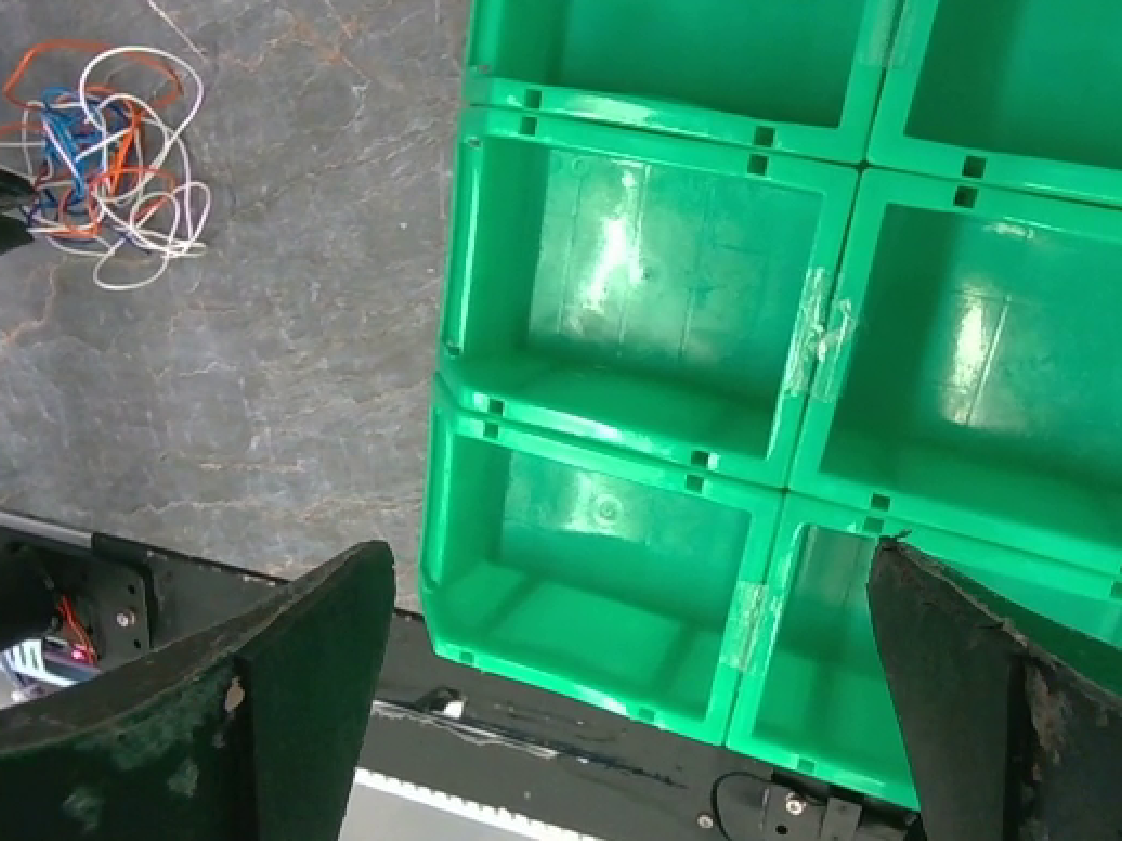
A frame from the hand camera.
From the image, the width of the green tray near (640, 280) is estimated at 11.8 centimetres.
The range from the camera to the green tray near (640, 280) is 39.9 centimetres.
